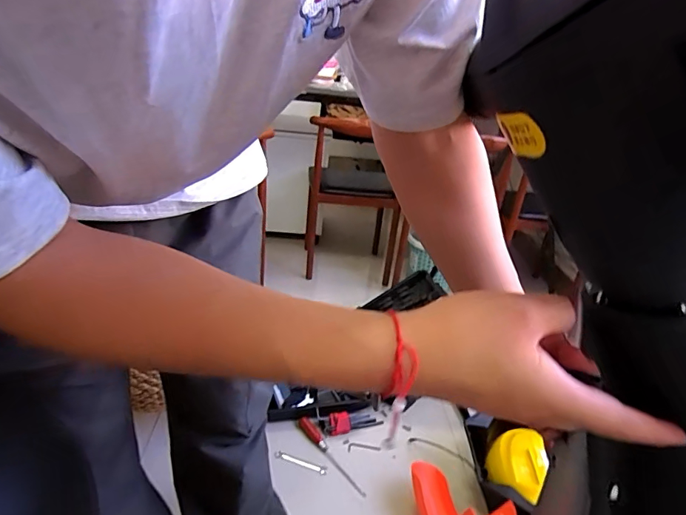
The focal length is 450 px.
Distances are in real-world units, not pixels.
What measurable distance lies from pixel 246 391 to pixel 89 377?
0.702ft

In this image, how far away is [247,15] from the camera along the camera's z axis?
24.9 centimetres

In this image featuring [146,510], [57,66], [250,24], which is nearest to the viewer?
[57,66]

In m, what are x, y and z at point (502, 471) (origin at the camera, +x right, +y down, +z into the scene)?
(0.353, 0.476, 1.011)

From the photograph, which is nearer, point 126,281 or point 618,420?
point 618,420

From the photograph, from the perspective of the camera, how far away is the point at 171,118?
0.846ft

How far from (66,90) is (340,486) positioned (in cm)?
107.8

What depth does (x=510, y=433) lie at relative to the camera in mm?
1061

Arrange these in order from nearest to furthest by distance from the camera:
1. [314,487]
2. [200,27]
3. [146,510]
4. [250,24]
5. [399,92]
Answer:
[200,27]
[250,24]
[399,92]
[146,510]
[314,487]

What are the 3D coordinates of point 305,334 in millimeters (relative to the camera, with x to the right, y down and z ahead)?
(-19, 40, 234)

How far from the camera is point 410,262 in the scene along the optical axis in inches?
70.88

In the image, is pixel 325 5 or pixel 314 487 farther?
pixel 314 487

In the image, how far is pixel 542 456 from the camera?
0.999m

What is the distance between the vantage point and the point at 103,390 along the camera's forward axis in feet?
1.877

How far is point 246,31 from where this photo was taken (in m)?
0.255

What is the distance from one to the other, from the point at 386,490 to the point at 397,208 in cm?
106.3

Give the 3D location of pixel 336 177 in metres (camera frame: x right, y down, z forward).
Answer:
(-0.029, -0.342, 1.918)

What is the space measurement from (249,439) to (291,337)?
568 mm

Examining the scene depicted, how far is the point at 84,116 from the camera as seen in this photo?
0.739ft

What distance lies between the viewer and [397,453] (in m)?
1.152

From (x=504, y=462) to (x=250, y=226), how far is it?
0.814 metres

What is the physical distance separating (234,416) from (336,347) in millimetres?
515

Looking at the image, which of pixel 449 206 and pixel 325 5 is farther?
pixel 449 206
